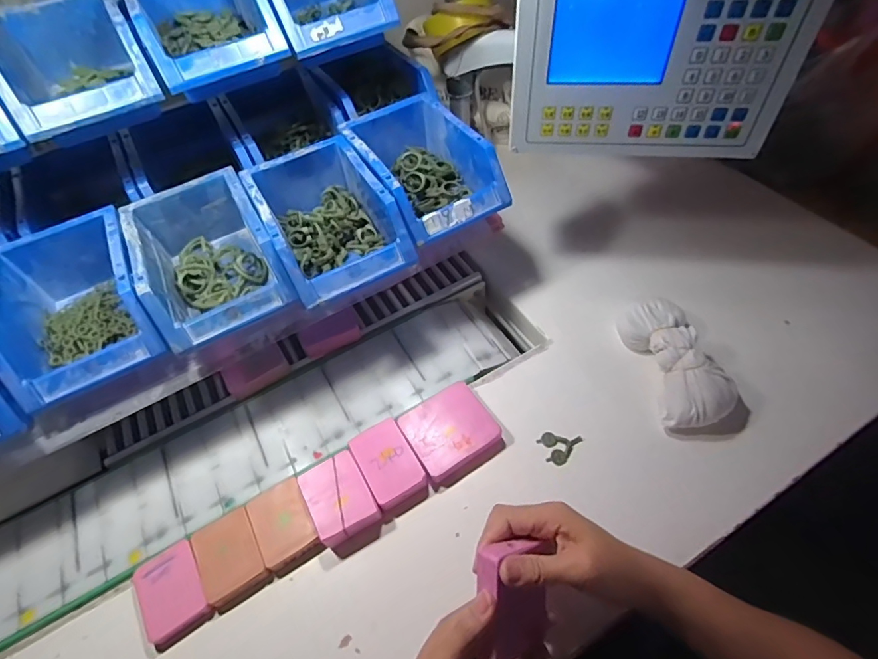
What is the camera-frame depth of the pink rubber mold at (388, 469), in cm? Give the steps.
Edges: (370, 428), (411, 508)
Physical span across the line of sight ≈ 9.1 cm
Apparent span = sqrt((411 - 370)^2 + (508 - 428)^2) = 90 px
Focal length ≈ 470 px
Distance = focal length * physical span / apparent span = 470 * 9.1 / 90 = 47.5 cm
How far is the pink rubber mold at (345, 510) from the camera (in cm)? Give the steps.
Edges: (318, 464), (362, 547)
Physical span across the line of sight ≈ 9.1 cm
Apparent span = sqrt((362 - 318)^2 + (547 - 464)^2) = 94 px
Distance = focal length * physical span / apparent span = 470 * 9.1 / 94 = 45.5 cm
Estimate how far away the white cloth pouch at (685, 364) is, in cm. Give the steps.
Edges: (643, 302), (705, 428)
Physical span across the line of sight ≈ 15.1 cm
Apparent span = sqrt((705 - 643)^2 + (428 - 302)^2) = 140 px
Distance = focal length * physical span / apparent span = 470 * 15.1 / 140 = 50.7 cm
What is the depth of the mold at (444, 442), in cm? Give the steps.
Edges: (417, 457), (490, 411)
Physical span across the line of sight ≈ 9.1 cm
Apparent span = sqrt((490 - 417)^2 + (457 - 411)^2) = 86 px
Distance = focal length * physical span / apparent span = 470 * 9.1 / 86 = 49.7 cm
